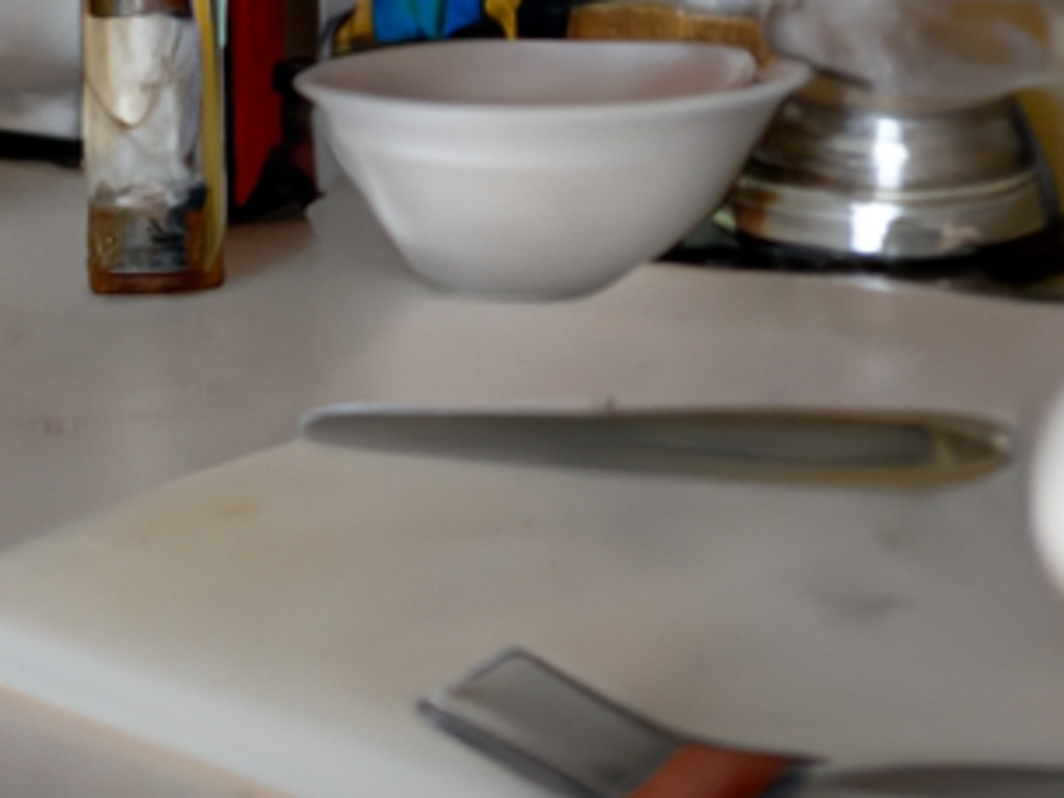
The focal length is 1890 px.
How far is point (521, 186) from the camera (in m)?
0.85
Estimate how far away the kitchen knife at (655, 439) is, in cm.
63.5
